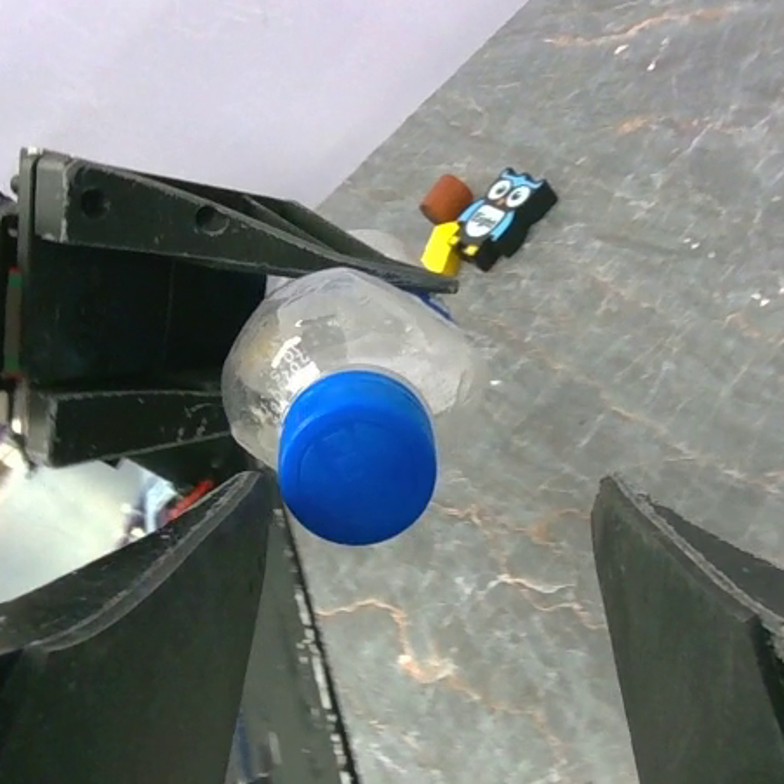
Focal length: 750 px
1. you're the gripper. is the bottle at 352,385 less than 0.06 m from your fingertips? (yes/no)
Yes.
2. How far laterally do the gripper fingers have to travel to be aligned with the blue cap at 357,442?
Left 1.3 cm.
